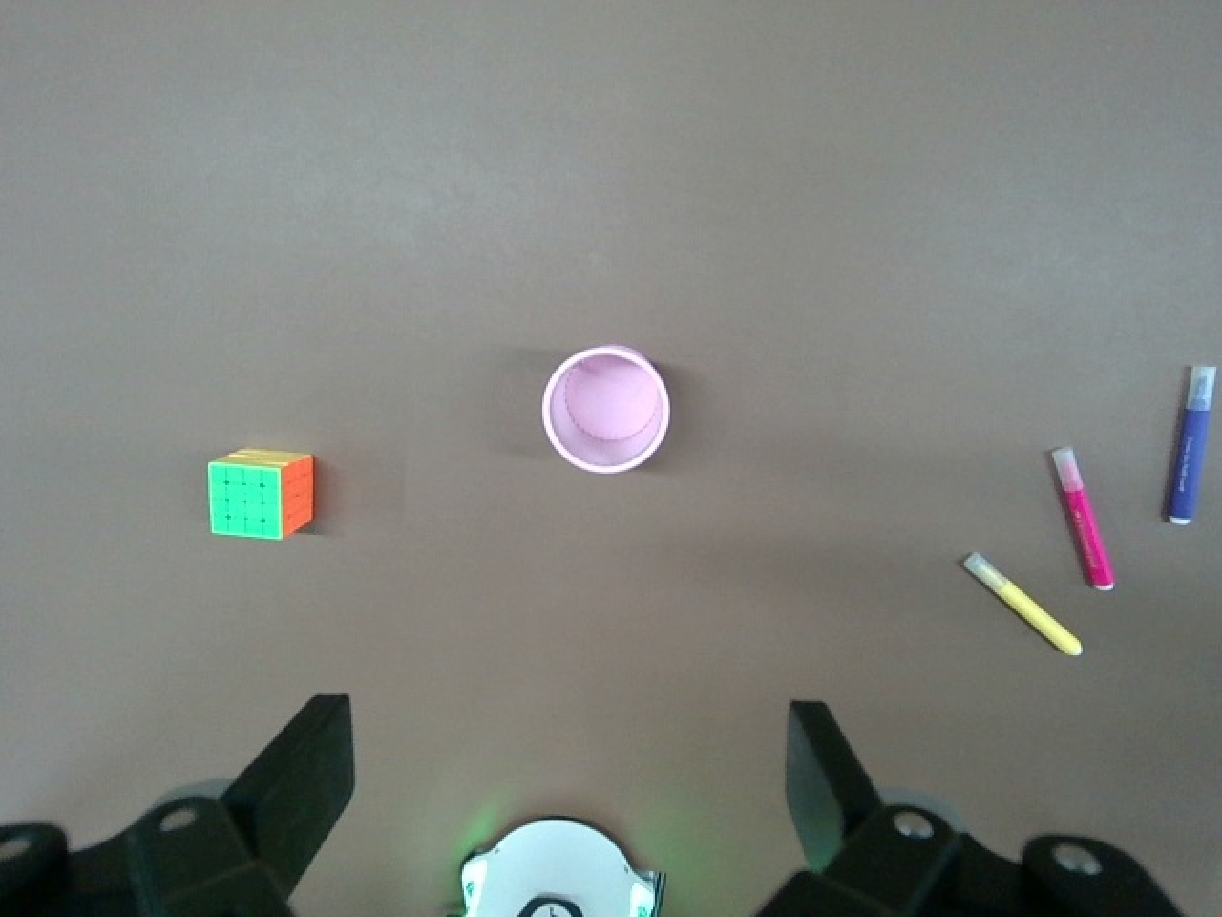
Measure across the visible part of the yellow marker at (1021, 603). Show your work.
Real size: about 13.5 cm
Opposite edges: (968, 557), (1080, 655)
Size in pixels = sqrt((1080 - 968)^2 + (655 - 557)^2) = 149 px
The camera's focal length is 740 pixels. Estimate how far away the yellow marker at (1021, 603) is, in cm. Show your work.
Distance = focal length * real size / size in pixels = 740 * 13.5 / 149 = 67.0 cm
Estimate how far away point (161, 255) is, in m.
0.610
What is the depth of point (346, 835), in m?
0.727
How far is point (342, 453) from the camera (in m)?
0.641
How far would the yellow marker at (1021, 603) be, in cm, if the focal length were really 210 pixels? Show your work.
Distance = focal length * real size / size in pixels = 210 * 13.5 / 149 = 19.0 cm
